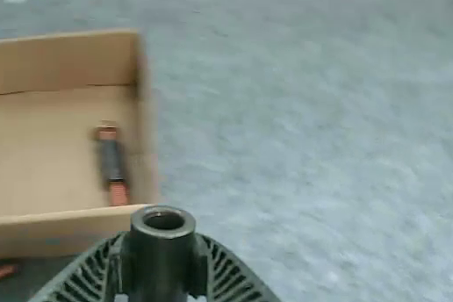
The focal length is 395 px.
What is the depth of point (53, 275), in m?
0.25
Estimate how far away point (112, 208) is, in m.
0.21
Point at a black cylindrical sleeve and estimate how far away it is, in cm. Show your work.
Pixel: (159, 269)
Edges: (131, 270), (189, 270)
Size in pixels = 189 - 131 = 58 px
Real size ≈ 1.7 cm
Distance from the camera = focal length · real size / size in pixels = 395 · 1.7 / 58 = 11.6 cm
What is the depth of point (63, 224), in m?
0.21
